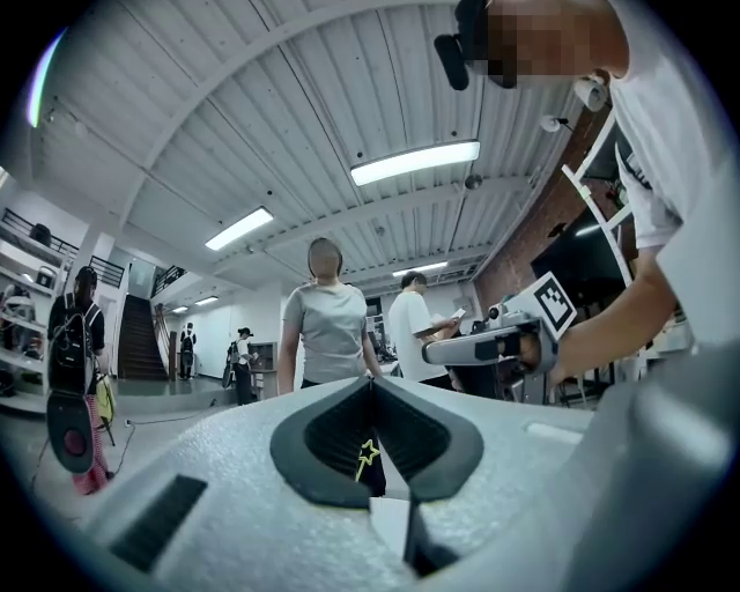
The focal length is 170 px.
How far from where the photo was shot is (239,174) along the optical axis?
1.513 m

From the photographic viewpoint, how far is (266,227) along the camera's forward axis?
97.67 inches

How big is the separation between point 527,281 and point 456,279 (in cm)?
231.7

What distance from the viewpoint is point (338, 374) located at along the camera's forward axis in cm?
75.1

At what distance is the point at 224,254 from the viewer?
9.554ft

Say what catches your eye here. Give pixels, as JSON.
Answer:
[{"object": "star", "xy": [364, 457]}]

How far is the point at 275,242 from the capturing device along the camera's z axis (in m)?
2.724

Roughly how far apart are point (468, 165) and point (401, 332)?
2.274m

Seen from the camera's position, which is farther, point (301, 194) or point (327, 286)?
point (301, 194)

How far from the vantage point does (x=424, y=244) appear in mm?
3663

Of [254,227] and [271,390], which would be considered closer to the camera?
[254,227]

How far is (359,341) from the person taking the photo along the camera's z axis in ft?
2.867

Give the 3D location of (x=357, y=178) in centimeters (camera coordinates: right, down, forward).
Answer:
(-11.2, -112.5, 151.6)

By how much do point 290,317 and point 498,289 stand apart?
4.663m

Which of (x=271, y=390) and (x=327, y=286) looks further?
(x=271, y=390)

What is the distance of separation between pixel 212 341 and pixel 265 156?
5.068m

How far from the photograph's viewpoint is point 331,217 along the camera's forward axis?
98.83 inches

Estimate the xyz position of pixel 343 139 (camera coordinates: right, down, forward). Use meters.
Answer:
(-0.260, -1.591, 1.435)
